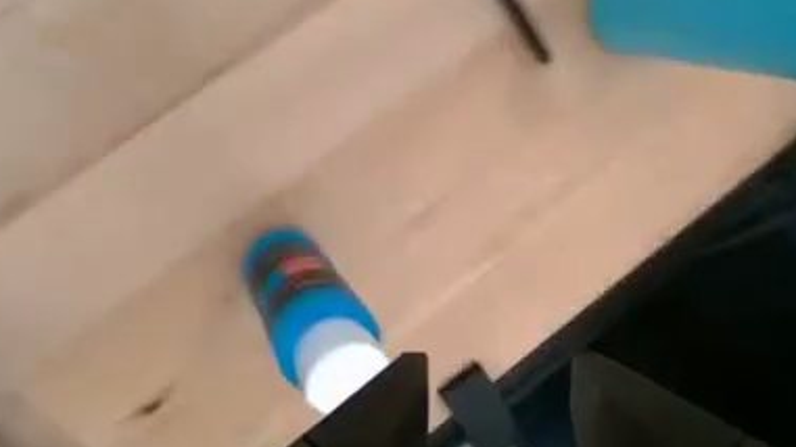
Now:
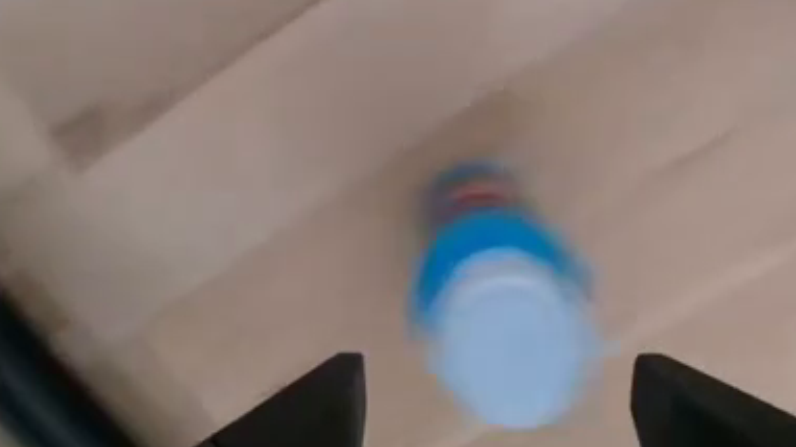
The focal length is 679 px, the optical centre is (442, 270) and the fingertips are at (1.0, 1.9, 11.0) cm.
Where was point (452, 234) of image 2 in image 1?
[302, 302]
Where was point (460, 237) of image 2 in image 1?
[305, 309]
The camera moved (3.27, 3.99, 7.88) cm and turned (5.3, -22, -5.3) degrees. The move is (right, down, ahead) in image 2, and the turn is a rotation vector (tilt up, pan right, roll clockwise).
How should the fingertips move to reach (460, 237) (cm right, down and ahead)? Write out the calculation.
In image 1: (305, 309)
Lens distortion: small
With the camera's turn undone = (305, 309) rotated by (-5.3, 22, 5.3) degrees = (563, 372)
Disparity in y = 372 - 237 = 135 px
Pixels from centre = 372 - 270 = 102 px
Depth = (focal length * move down - pixels from centre * move ahead) / disparity = (679 * 3.99 - 102 * 7.88) / 135 = (2709.21 - 803.76) / 135 = 1905.45 / 135 = 14.1 cm
Right of the camera = (x - centre x) * depth / focal length = (460 - 442) * 14.1 / 679 = 0.4 cm
Down from the camera = (y - centre y) * depth / focal length = (237 - 270) * 14.1 / 679 = -0.7 cm
Offset = (right, down, depth) - fingertips = (0.4, -0.7, 14.1) - (1.0, 1.9, 11.0) = (-0.6, -2.6, 3.1) cm
Between the fingers? no
